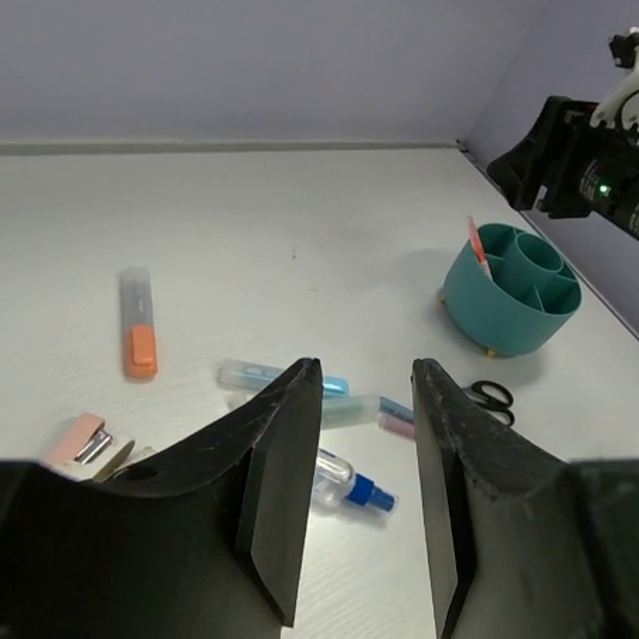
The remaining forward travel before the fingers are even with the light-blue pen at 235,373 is 0.181 meters.
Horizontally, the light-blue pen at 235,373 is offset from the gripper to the left.
